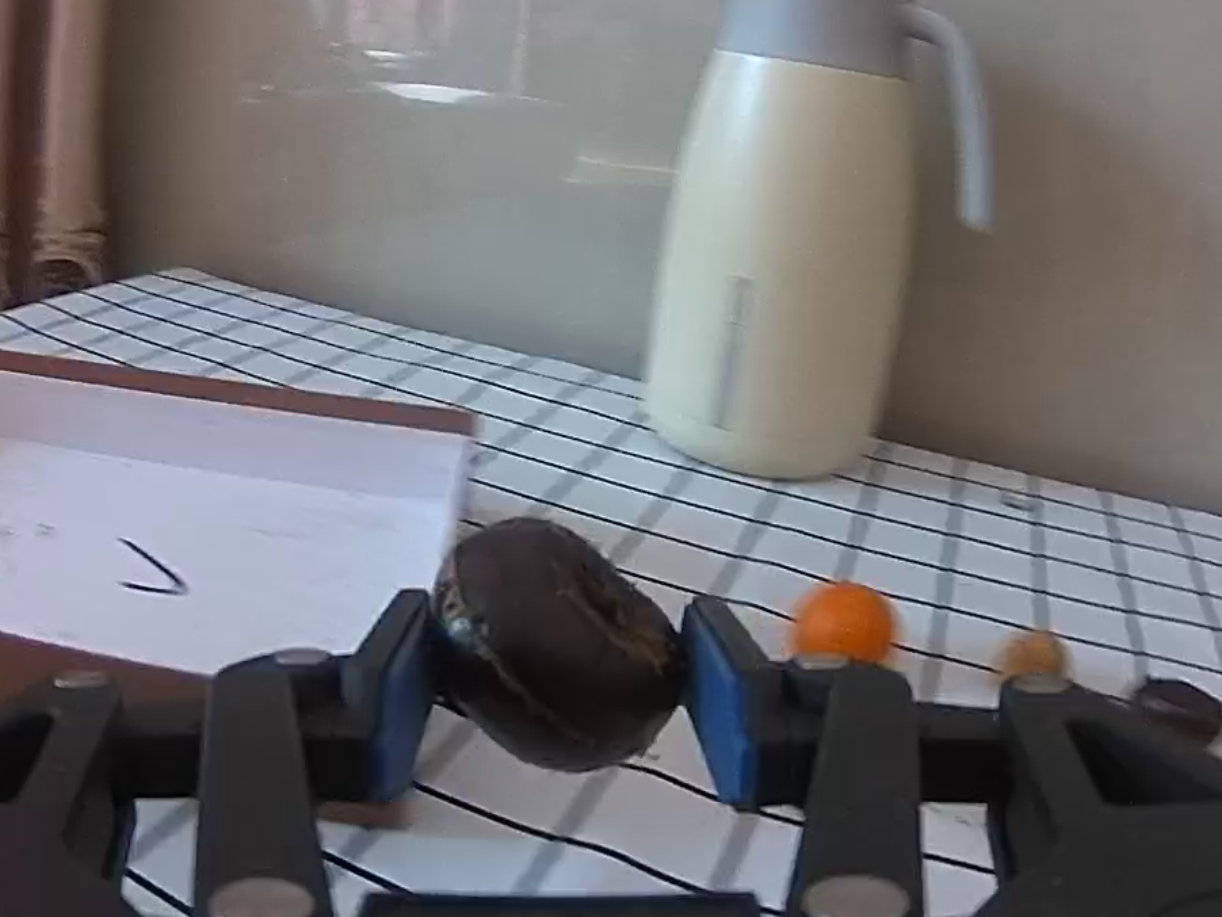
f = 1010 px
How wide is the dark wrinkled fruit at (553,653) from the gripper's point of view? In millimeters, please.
38
